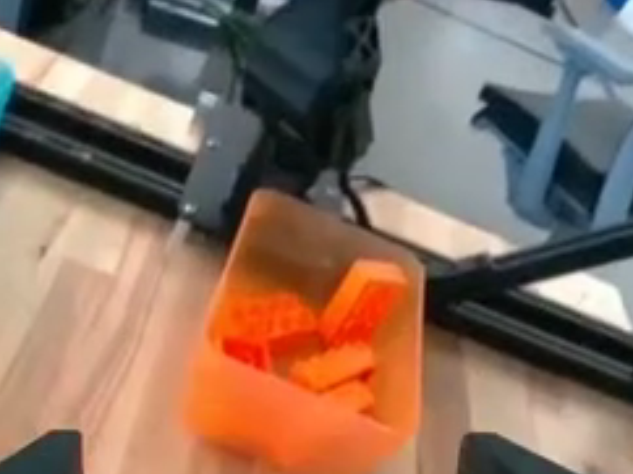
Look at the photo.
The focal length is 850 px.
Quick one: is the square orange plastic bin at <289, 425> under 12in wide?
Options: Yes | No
Yes
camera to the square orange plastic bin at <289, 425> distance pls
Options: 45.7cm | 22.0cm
45.7cm
